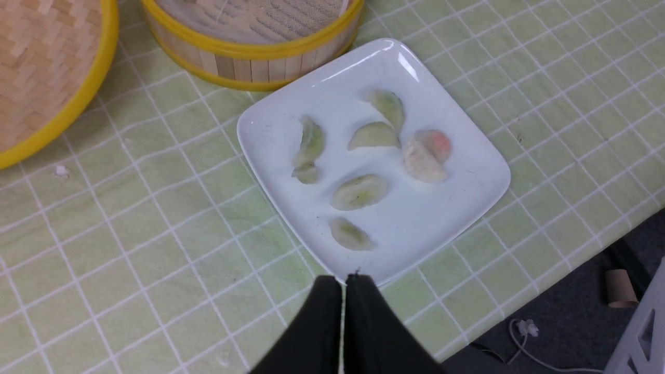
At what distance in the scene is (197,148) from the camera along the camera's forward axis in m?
0.497

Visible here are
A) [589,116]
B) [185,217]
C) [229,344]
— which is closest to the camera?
[229,344]

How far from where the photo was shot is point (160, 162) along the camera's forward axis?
484 mm

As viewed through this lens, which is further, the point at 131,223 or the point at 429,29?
the point at 429,29

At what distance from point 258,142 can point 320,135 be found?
65 mm

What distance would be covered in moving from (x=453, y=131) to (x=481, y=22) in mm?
172

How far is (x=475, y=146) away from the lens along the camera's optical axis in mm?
523

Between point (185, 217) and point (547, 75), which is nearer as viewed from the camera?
point (185, 217)

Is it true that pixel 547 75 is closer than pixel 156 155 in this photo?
No

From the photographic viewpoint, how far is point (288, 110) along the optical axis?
0.515 m

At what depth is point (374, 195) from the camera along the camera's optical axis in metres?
0.480

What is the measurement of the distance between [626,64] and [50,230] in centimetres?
69.7

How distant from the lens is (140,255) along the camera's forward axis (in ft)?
1.481

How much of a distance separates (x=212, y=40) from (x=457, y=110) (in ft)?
0.898

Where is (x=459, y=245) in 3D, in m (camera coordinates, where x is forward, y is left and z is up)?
(0.494, -0.131, -0.055)

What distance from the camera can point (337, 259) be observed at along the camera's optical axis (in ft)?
1.525

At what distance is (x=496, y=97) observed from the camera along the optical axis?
0.566m

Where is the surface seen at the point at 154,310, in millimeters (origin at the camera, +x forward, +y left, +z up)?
(435, 167, -109)

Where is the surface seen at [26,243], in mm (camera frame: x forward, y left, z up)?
(443, 290, -48)

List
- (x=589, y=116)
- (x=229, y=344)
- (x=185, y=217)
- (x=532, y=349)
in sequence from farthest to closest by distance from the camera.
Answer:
(x=532, y=349) → (x=589, y=116) → (x=185, y=217) → (x=229, y=344)

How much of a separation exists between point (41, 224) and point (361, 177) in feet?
1.027

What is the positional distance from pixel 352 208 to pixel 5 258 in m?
0.330

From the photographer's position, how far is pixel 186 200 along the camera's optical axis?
1.553 ft
